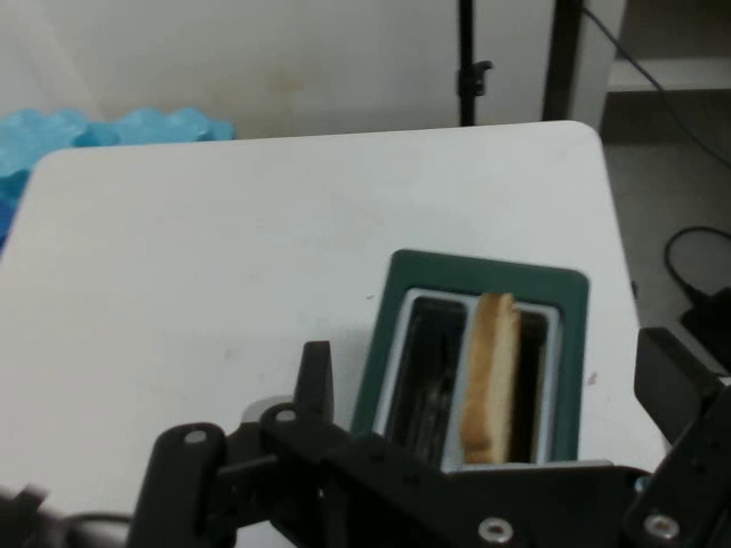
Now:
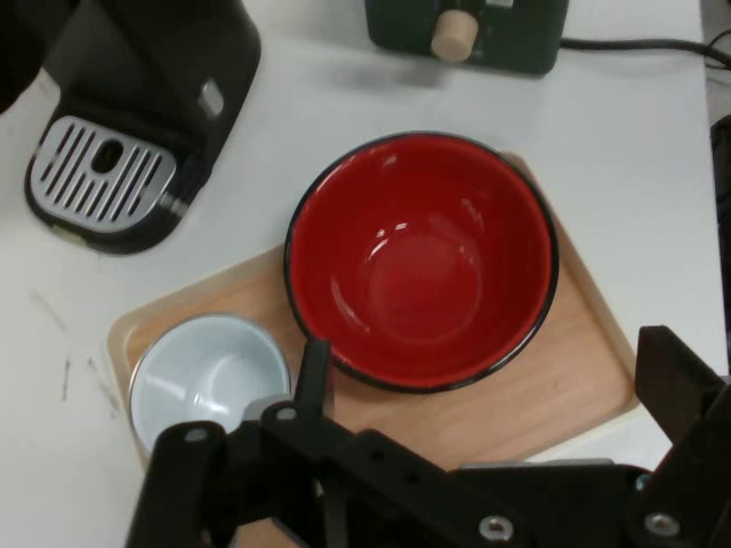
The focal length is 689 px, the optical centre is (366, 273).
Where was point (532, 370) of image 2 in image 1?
out of view
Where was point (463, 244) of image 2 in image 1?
out of view
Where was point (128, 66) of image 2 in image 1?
out of view
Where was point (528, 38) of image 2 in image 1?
out of view
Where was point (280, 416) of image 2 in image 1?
on the gripper
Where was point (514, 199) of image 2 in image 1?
out of view
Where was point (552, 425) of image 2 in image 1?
out of view
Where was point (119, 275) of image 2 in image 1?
out of view
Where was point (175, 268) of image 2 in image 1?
out of view
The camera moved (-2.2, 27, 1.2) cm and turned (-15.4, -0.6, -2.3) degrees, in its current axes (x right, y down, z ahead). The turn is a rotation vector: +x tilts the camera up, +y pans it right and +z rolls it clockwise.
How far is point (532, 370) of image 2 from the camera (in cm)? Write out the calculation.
In image 1: out of view, so can't triangulate
Depth ≈ 43.1 cm
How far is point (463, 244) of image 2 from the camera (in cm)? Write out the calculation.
In image 1: out of view, so can't triangulate
Depth ≈ 43.8 cm
